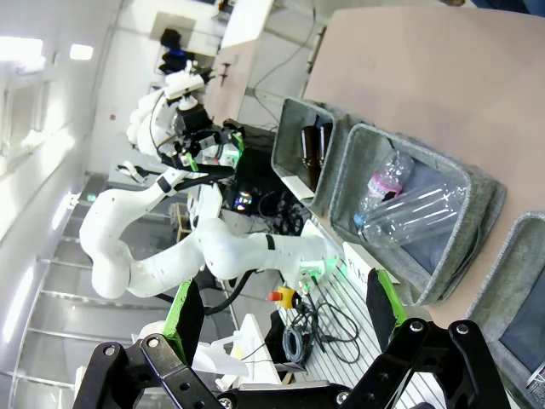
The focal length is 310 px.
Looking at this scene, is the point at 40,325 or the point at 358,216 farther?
the point at 40,325

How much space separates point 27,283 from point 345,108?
3.195 metres

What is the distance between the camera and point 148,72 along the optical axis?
182.14 inches

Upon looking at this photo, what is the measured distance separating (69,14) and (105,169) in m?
3.171

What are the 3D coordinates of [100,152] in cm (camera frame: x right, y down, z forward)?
(-307.6, -102.8, 490.1)

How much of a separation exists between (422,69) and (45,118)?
343.4cm

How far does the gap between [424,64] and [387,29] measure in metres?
0.179

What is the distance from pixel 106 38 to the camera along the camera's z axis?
3.903 metres

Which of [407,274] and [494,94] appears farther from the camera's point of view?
[407,274]

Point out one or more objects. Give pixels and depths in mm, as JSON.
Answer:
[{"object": "can basket", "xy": [502, 280], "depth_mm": 316}]

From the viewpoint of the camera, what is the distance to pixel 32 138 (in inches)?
92.70

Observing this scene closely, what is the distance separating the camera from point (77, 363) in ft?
6.901

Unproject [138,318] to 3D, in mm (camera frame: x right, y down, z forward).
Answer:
(-1391, 1123, 2888)

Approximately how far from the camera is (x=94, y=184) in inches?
184.02

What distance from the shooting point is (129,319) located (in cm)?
281.8

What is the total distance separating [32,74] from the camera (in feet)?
6.734

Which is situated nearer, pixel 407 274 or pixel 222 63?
pixel 407 274

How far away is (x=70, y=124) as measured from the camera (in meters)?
3.399
